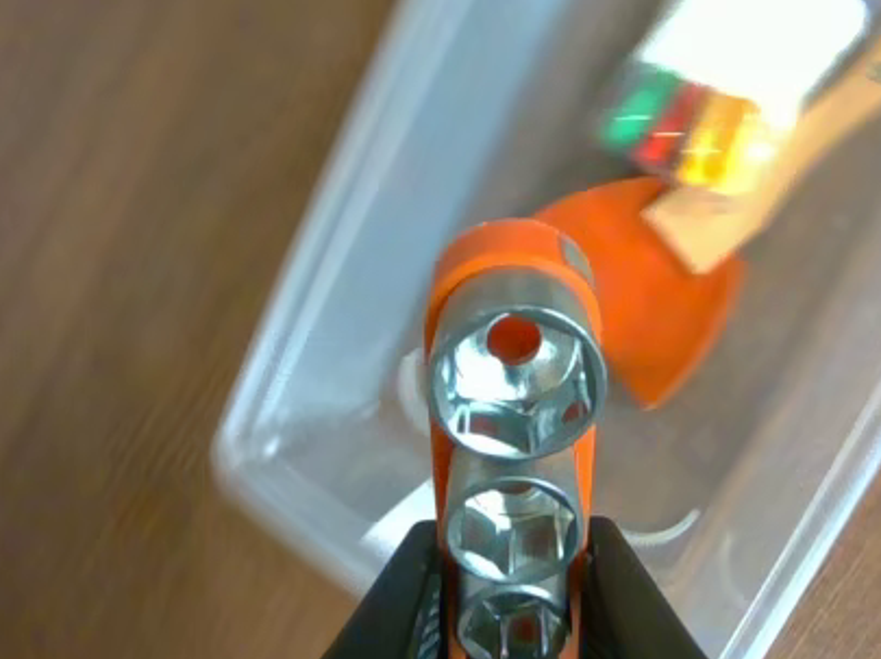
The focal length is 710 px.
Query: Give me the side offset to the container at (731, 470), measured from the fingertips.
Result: right: 9.2 centimeters
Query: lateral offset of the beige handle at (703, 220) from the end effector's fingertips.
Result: right: 7.4 centimeters
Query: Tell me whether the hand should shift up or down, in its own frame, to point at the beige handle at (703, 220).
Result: down
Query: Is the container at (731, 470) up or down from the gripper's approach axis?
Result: down
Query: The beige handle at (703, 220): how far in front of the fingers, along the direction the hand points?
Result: 20.2 centimeters
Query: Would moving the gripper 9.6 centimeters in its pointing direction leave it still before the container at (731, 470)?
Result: yep
